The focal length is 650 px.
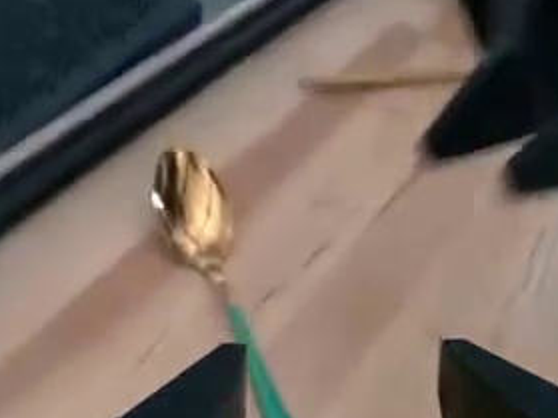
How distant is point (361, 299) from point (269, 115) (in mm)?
145

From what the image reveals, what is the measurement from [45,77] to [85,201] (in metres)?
0.326

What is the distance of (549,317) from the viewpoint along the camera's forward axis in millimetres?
353

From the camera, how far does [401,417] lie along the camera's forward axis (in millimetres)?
300

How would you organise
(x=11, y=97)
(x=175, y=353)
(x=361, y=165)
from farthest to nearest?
1. (x=11, y=97)
2. (x=361, y=165)
3. (x=175, y=353)

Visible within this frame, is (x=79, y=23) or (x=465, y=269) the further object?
(x=79, y=23)

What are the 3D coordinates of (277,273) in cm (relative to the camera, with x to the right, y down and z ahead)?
(-0.1, 3.4, 34.4)

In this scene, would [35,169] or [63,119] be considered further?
[63,119]

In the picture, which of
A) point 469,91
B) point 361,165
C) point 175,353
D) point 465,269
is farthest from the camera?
point 361,165

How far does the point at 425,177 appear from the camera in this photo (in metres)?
0.410

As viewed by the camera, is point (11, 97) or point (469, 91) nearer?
point (469, 91)

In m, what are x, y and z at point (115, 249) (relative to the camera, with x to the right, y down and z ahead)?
(-0.085, 0.021, 0.338)

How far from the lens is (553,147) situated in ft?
0.635

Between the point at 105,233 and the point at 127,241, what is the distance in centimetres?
1.2

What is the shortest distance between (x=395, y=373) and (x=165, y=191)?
148mm

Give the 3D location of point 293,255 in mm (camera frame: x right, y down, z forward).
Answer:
(8, 26, 354)

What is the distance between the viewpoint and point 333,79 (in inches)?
17.92

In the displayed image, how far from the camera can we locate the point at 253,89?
43.9cm

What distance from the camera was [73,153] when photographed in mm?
362

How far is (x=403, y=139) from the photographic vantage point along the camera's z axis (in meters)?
0.429

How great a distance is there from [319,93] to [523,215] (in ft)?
0.510

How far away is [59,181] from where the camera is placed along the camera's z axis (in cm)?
35.5
